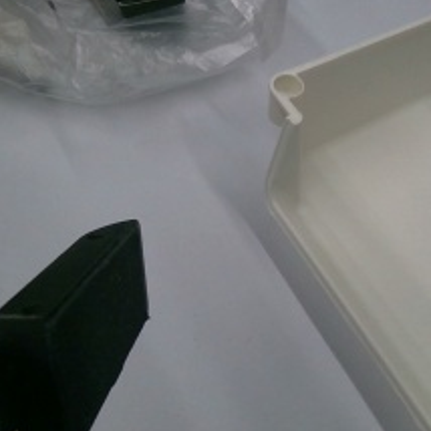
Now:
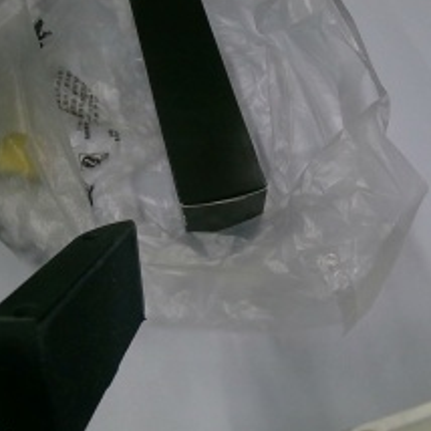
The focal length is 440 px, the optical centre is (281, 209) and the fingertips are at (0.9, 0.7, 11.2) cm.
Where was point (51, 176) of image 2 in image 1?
out of view
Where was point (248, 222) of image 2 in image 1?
[174, 7]
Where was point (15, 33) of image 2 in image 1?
out of view
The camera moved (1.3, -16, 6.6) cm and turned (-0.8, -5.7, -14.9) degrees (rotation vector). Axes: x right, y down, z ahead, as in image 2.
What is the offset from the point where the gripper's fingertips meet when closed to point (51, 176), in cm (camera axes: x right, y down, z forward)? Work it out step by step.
Match in image 1: out of view, so can't triangulate
Depth: about 22.2 cm
Right of the camera = (x - centre x) * depth / focal length = (51 - 281) * 22.2 / 440 = -11.6 cm
Down from the camera = (y - centre y) * depth / focal length = (176 - 209) * 22.2 / 440 = -1.7 cm
Offset = (right, down, depth) - fingertips = (-11.6, -1.7, 22.2) - (0.9, 0.7, 11.2) = (-12.5, -2.4, 11.0) cm
Between the fingers? no
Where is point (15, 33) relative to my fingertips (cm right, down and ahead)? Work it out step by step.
Match in image 1: out of view, so can't triangulate
Depth: about 25.6 cm
Right of the camera: about -15.7 cm
Down from the camera: about -10.4 cm
Offset = (right, down, depth) - fingertips = (-15.7, -10.4, 25.6) - (0.9, 0.7, 11.2) = (-16.6, -11.1, 14.4) cm
Between the fingers? no
